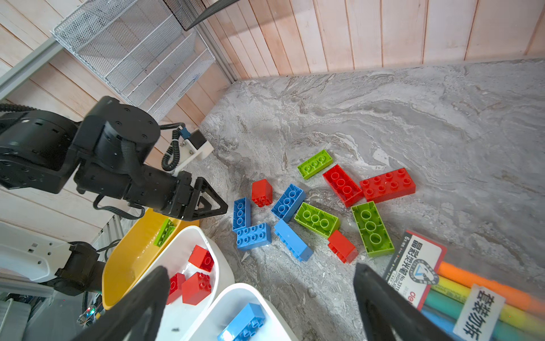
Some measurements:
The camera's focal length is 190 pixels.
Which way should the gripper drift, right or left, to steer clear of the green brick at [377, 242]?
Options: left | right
left
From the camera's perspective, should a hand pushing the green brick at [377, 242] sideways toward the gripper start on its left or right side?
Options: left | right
right
